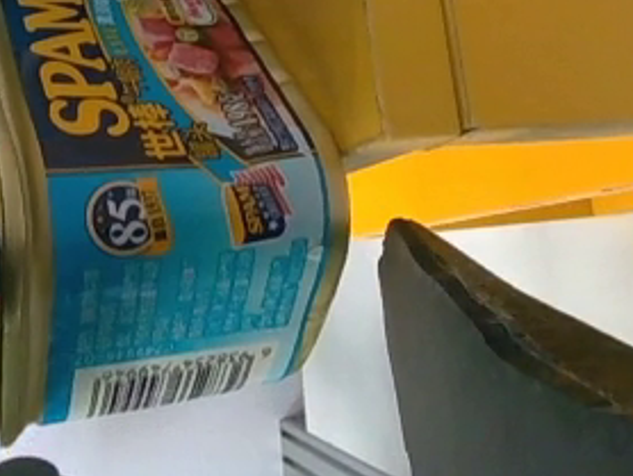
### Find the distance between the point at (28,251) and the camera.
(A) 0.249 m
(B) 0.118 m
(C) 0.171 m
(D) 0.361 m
B

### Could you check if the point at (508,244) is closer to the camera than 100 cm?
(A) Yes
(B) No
A

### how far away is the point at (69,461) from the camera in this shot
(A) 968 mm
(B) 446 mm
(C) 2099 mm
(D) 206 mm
A

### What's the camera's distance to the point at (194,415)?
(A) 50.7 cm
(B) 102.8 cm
B

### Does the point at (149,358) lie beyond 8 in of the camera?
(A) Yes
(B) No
B

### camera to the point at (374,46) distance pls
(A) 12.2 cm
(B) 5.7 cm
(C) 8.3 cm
A

